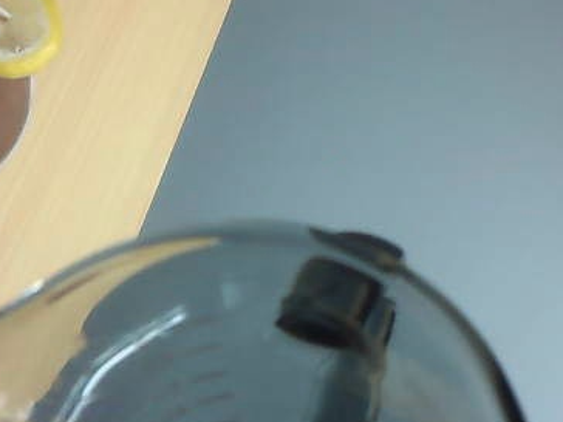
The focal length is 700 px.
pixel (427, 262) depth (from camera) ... 165.7 cm
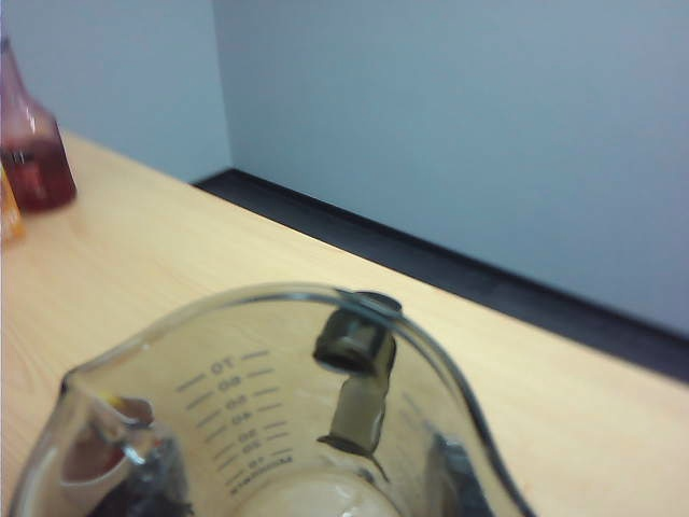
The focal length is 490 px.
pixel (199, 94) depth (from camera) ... 221.2 cm
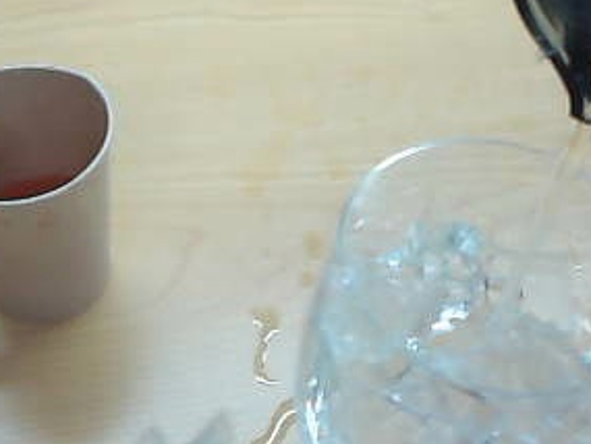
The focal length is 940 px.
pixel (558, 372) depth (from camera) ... 40.8 cm
